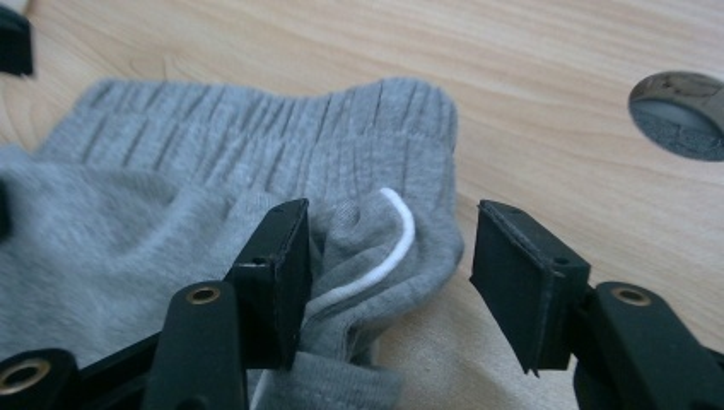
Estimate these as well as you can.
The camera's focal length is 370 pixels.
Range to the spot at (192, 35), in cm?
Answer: 21.6 centimeters.
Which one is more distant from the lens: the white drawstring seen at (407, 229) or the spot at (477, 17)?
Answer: The spot at (477, 17).
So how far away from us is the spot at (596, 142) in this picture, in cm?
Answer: 15.7 centimeters.
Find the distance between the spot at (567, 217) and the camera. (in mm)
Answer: 143 millimeters.
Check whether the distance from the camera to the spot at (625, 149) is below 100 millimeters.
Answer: No.
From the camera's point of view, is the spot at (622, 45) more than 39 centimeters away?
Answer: No.
